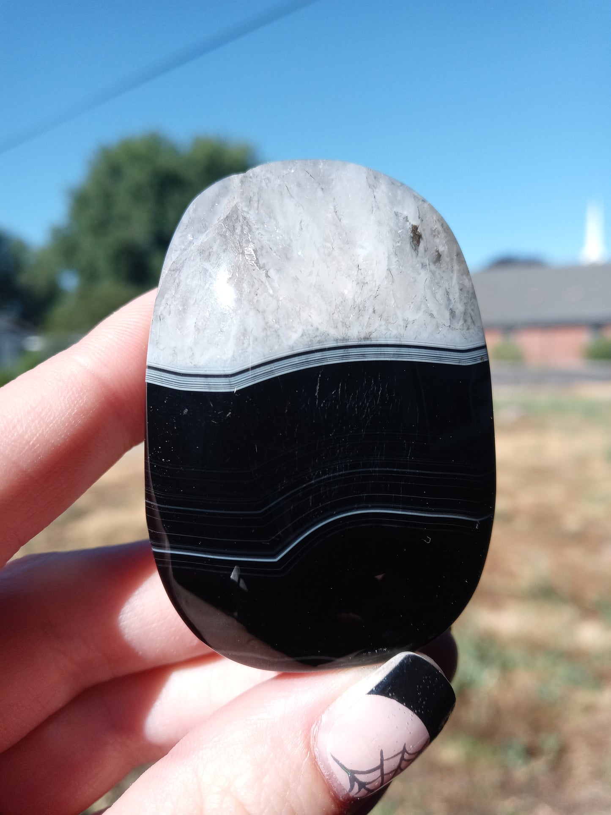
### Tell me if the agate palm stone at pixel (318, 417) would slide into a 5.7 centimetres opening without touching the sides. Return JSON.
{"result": true}

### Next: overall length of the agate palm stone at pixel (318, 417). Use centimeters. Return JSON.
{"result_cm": 6.2}

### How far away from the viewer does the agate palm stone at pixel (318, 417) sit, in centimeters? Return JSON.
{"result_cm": 9.5}

